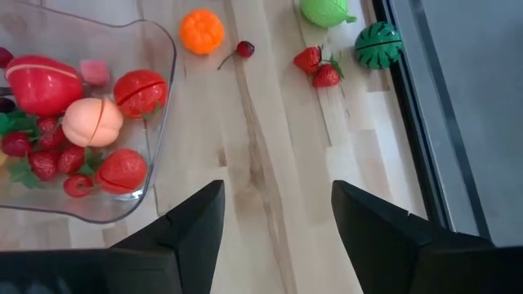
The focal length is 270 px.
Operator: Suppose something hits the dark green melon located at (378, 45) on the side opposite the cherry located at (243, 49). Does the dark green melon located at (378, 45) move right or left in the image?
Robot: Left.
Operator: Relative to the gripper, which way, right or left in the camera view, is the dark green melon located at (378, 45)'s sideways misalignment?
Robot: Right.
